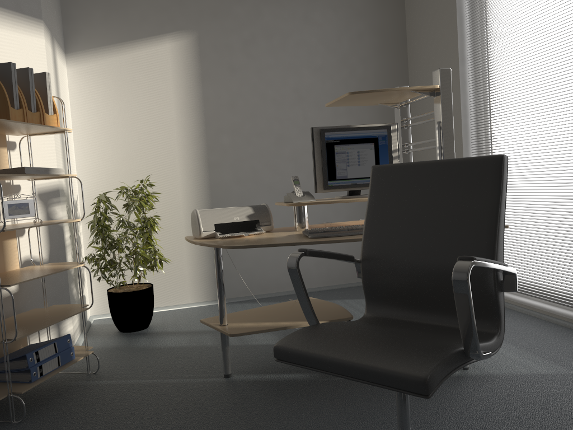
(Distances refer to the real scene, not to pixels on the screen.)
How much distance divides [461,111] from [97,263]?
3.00 metres

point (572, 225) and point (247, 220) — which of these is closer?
point (247, 220)

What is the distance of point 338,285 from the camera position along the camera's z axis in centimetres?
459

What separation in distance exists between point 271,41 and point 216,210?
2.21 meters

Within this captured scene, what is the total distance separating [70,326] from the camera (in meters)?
3.27

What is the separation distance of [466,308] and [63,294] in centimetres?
275

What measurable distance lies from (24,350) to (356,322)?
71.9 inches

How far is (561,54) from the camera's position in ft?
10.4

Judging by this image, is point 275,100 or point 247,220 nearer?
point 247,220

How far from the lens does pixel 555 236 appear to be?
319 cm

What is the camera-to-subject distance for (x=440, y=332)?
158cm

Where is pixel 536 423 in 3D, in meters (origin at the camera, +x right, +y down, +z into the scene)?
(0.98, 0.81, 1.94)

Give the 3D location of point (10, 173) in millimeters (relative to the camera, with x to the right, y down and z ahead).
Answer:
(-1360, -205, 2444)

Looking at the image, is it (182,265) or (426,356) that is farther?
(182,265)

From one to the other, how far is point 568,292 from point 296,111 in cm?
256

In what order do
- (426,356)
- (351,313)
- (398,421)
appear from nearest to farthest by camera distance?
(426,356)
(398,421)
(351,313)

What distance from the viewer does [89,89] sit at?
399 centimetres

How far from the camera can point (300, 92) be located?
4432mm

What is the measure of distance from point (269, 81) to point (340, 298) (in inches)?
77.9

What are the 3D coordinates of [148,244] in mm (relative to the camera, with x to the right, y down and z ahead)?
(-1042, 222, 3748)

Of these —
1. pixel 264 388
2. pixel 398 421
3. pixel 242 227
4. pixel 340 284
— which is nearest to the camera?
pixel 398 421

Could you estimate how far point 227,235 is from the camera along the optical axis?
8.63ft

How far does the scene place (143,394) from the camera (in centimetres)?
248
